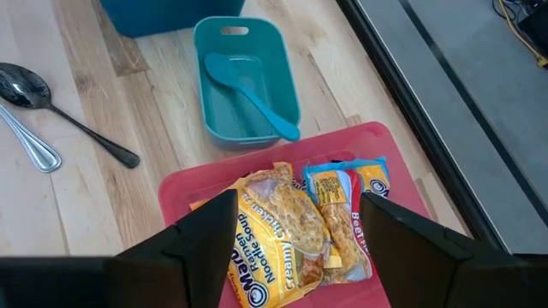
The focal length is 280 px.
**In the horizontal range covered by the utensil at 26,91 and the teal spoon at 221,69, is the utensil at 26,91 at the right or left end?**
left

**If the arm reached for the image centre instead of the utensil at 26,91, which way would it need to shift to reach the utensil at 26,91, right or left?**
left

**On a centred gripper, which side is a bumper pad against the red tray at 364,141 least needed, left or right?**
left

